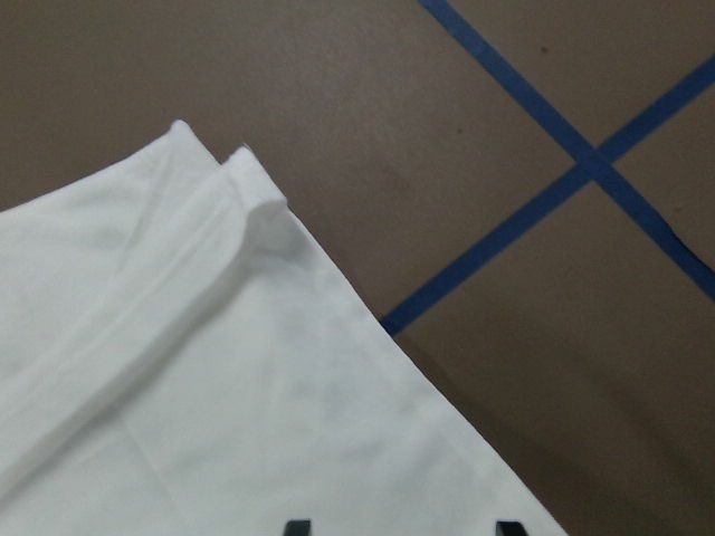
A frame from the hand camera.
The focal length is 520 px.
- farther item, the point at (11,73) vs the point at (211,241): the point at (11,73)
